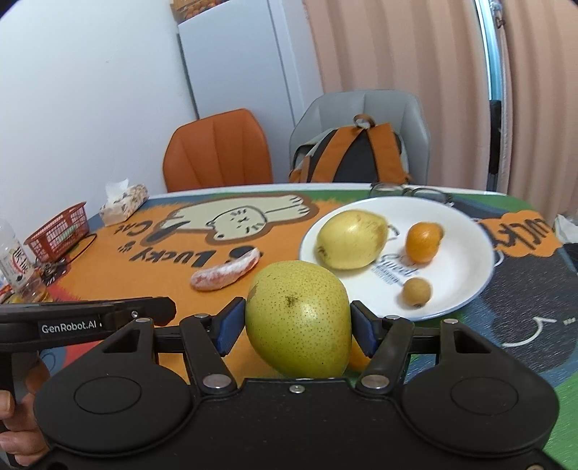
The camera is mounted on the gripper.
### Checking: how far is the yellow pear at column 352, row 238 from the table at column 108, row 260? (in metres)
0.461 m

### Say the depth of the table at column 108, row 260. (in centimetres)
43.4 cm

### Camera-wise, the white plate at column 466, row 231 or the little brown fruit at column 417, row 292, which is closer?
the little brown fruit

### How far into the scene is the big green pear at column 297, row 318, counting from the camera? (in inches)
4.4 in

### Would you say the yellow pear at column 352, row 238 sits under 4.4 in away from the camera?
no

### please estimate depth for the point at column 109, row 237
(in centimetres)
53.0 cm

